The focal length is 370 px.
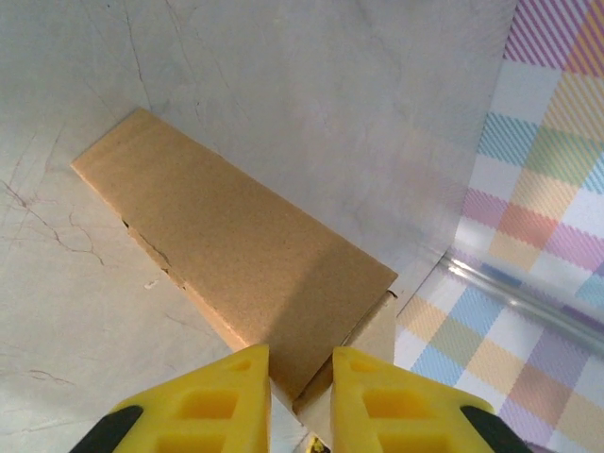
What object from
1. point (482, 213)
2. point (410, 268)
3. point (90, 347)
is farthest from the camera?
point (482, 213)

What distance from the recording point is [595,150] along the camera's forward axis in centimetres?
52.6

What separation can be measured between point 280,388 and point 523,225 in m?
0.759

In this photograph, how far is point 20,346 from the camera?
0.180m

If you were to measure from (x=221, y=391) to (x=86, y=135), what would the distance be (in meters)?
0.136

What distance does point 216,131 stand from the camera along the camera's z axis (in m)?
0.209

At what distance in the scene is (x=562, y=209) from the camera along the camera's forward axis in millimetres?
626

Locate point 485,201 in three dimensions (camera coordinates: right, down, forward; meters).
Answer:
(0.373, -0.052, 0.728)

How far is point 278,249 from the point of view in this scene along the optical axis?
108 mm

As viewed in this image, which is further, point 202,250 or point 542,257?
point 542,257

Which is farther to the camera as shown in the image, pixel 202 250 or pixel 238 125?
pixel 238 125

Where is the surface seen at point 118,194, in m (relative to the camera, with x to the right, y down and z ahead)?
(-0.065, -0.012, 0.134)

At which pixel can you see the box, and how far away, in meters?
[237,245], 0.111 meters

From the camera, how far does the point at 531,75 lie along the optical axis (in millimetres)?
515

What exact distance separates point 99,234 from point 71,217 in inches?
0.70

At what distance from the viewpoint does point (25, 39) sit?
128mm

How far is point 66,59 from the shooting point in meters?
0.140

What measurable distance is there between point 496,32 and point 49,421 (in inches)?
23.21
